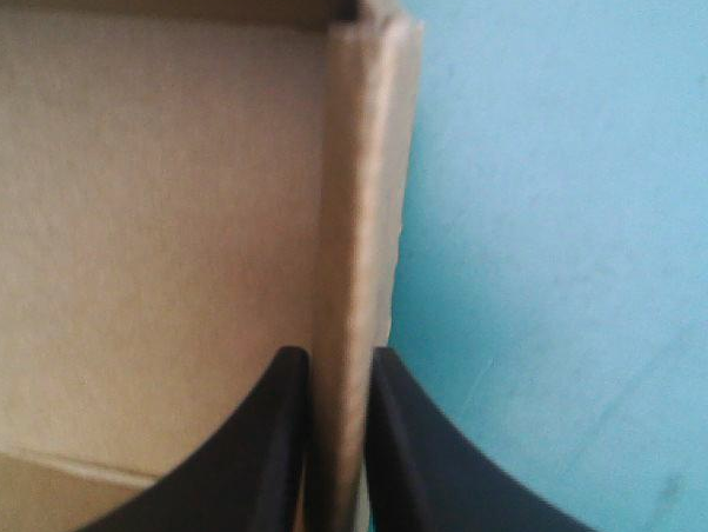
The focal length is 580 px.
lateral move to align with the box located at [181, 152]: Left 5.1 cm
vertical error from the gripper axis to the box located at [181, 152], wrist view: Up 3.1 cm
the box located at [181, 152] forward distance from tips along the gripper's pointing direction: 8.6 cm
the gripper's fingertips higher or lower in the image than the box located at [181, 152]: Lower
